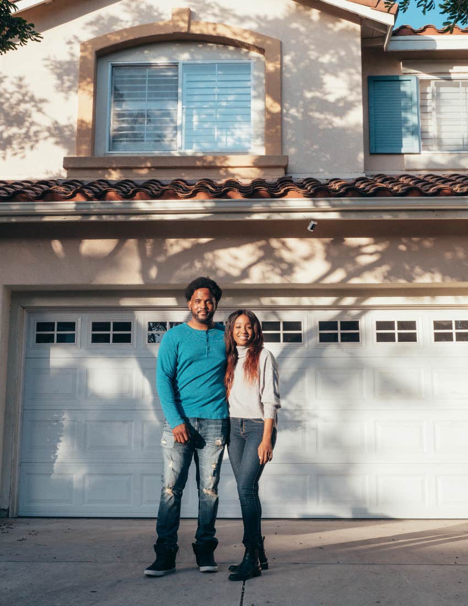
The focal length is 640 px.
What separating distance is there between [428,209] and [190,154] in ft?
11.5

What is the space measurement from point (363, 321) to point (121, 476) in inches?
123

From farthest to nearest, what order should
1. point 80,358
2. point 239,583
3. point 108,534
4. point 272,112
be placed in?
point 272,112
point 80,358
point 108,534
point 239,583

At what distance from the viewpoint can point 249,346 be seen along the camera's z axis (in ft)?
14.5

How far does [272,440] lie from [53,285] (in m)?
3.52

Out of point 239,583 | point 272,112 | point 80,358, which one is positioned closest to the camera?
point 239,583

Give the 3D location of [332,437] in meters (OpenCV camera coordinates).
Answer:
(1.07, 1.45, 6.89)

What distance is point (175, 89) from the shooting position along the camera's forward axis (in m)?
8.76

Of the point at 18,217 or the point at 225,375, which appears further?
the point at 18,217

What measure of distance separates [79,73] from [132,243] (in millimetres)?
3216

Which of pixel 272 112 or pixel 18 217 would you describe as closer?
pixel 18 217

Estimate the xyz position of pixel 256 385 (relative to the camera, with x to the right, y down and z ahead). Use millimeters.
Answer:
(151, 556, 4328)

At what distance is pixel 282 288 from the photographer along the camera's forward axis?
6961 millimetres

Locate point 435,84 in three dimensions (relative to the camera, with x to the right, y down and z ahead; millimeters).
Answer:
(2876, -3107, 9102)

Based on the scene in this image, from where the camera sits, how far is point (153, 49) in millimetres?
8852

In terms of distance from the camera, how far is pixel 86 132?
27.5 feet

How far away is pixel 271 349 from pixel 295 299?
611 millimetres

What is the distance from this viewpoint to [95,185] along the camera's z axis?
22.2 ft

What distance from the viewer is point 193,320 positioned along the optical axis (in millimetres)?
4559

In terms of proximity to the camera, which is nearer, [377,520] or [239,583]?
[239,583]

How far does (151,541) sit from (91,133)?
17.3 feet

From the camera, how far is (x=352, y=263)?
263 inches

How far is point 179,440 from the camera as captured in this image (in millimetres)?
4234
